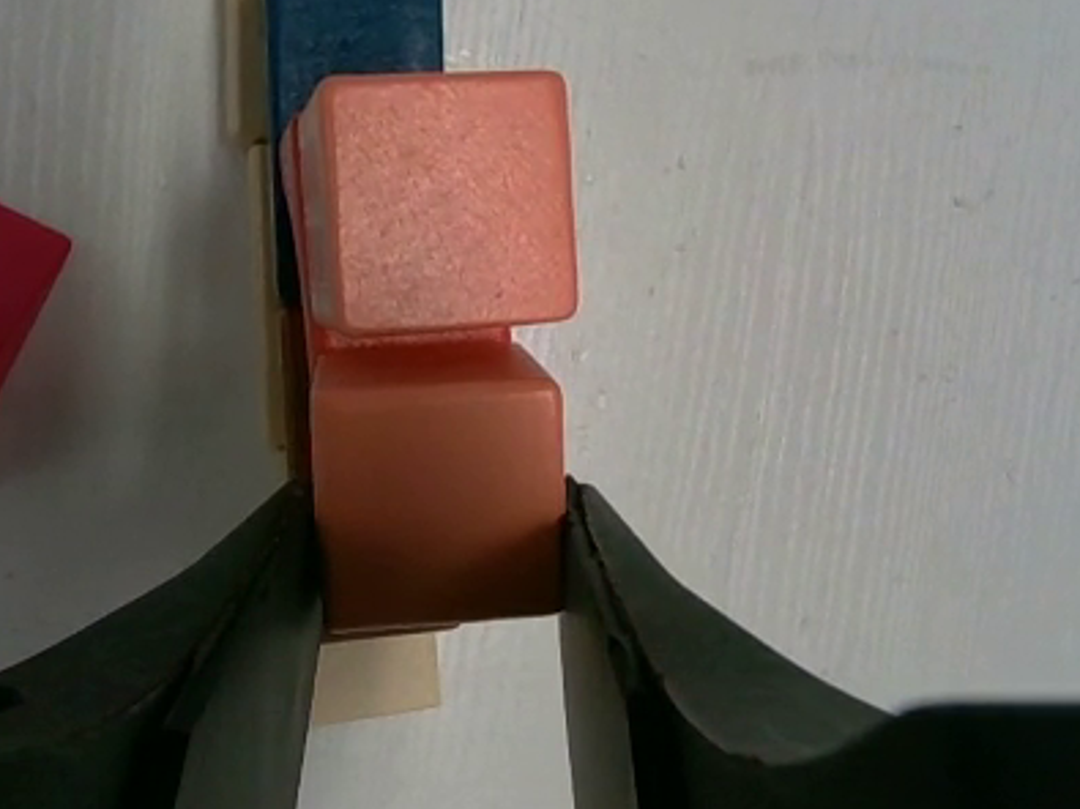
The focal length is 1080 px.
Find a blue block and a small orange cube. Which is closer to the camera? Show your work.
Blue block: pixel (345, 9), depth ≈ 17.8 cm
Small orange cube: pixel (438, 179), depth ≈ 12.5 cm
Comparison: 12.5 < 17.8
Closer to the camera: small orange cube
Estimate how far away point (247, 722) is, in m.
0.095
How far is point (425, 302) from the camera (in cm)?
12.6
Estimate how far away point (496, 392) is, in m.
0.129
